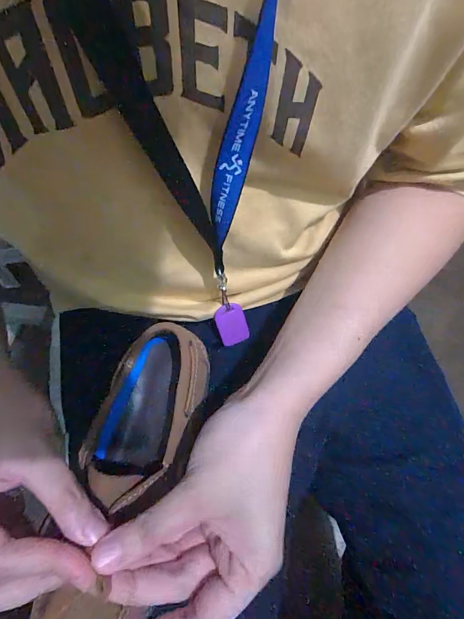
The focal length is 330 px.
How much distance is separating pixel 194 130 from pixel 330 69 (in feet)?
0.270

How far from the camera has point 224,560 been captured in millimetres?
191

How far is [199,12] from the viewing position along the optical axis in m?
0.149

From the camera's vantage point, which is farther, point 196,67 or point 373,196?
point 373,196

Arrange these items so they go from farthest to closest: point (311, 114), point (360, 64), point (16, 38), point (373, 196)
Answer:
point (373, 196), point (311, 114), point (360, 64), point (16, 38)

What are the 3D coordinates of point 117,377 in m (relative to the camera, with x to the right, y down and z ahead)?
(-0.091, 0.054, 0.262)

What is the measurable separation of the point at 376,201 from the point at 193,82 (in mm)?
178

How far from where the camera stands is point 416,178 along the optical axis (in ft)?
0.830

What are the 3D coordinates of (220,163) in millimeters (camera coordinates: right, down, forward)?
(-7, -87, 197)

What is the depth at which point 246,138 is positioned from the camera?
0.185 m

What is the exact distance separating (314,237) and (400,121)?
0.119 meters

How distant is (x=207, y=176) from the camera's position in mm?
230

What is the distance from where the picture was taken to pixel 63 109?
161mm

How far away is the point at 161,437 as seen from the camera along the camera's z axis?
11.31 inches

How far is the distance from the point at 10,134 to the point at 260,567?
26.6cm

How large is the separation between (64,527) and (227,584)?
0.097 metres

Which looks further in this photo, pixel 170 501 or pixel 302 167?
pixel 302 167

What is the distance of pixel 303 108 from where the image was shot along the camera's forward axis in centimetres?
18.1

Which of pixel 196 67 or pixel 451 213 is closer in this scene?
pixel 196 67

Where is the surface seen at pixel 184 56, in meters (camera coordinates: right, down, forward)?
(-0.024, -0.126, 0.165)

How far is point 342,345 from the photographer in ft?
0.768

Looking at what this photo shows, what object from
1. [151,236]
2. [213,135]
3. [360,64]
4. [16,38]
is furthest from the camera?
[151,236]

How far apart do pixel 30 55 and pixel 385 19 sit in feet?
0.507
